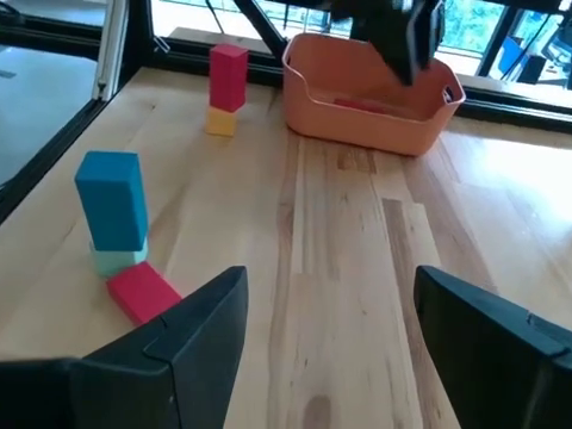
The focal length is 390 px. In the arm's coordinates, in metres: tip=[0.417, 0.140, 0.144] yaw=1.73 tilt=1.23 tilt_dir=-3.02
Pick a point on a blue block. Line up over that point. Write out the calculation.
Blue block: pixel (107, 178)
Spot straight below the gripper: below the picture
Offset right in the picture ≈ -0.115 m
Offset up in the picture ≈ 0.111 m
Picture right, in the arm's axes = (cos(yaw), sin(yaw)) = (cos(1.73), sin(1.73)) = (-0.159, 0.987)
Picture up, in the arm's axes = (-sin(yaw), cos(yaw)) = (-0.987, -0.159)
Move = offset right × picture right + offset up × picture up = -0.115 × (-0.159, 0.987) + 0.111 × (-0.987, -0.159) = (-0.091, -0.131) m
Target = tip + move = (0.417, 0.140) + (-0.091, -0.131) = (0.326, 0.009) m
Length of the move = √((-0.091)² + (-0.131)²) = 0.160 m
Lined up to begin with (within 0.02 m)? 0.160 ≥ 0.02, so no
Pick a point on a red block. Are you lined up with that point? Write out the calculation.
Red block: pixel (144, 296)
Spot straight below the gripper: below the picture
Offset right in the picture ≈ -0.096 m
Offset up in the picture ≈ 0.087 m
Picture right, in the arm's axes = (cos(yaw), sin(yaw)) = (cos(1.73), sin(1.73)) = (-0.159, 0.987)
Picture up, in the arm's axes = (-sin(yaw), cos(yaw)) = (-0.987, -0.159)
Move = offset right × picture right + offset up × picture up = -0.096 × (-0.159, 0.987) + 0.087 × (-0.987, -0.159) = (-0.071, -0.109) m
Target = tip + move = (0.417, 0.140) + (-0.071, -0.109) = (0.346, 0.031) m
Length of the move = √((-0.071)² + (-0.109)²) = 0.130 m
Lined up (within 0.02 m)? 0.130 ≥ 0.02, so no
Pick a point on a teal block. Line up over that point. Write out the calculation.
Teal block: pixel (110, 261)
Spot straight below the gripper: below the picture
Offset right in the picture ≈ -0.125 m
Offset up in the picture ≈ 0.109 m
Picture right, in the arm's axes = (cos(yaw), sin(yaw)) = (cos(1.73), sin(1.73)) = (-0.159, 0.987)
Picture up, in the arm's axes = (-sin(yaw), cos(yaw)) = (-0.987, -0.159)
Move = offset right × picture right + offset up × picture up = -0.125 × (-0.159, 0.987) + 0.109 × (-0.987, -0.159) = (-0.088, -0.141) m
Target = tip + move = (0.417, 0.140) + (-0.088, -0.141) = (0.329, -0.001) m
Length of the move = √((-0.088)² + (-0.141)²) = 0.166 m
Lined up to begin with (within 0.02 m)? 0.166 ≥ 0.02, so no
